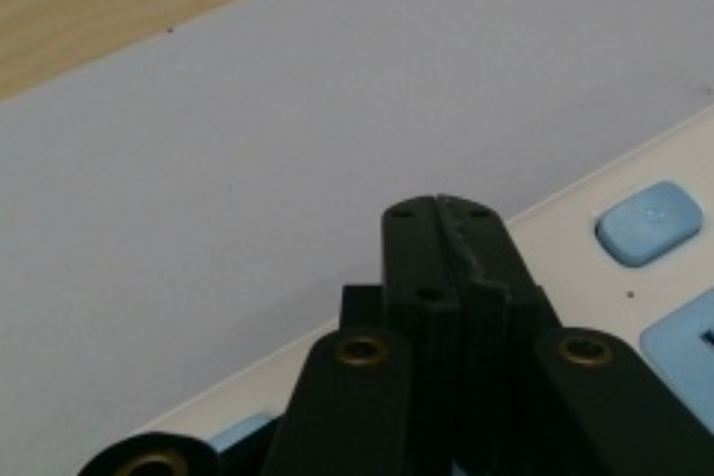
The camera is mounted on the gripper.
The small blue button — how long is it?
Answer: Around 0.7 inches.
How wide is the small blue button, for grasping purposes?
Answer: Around 0.5 inches.
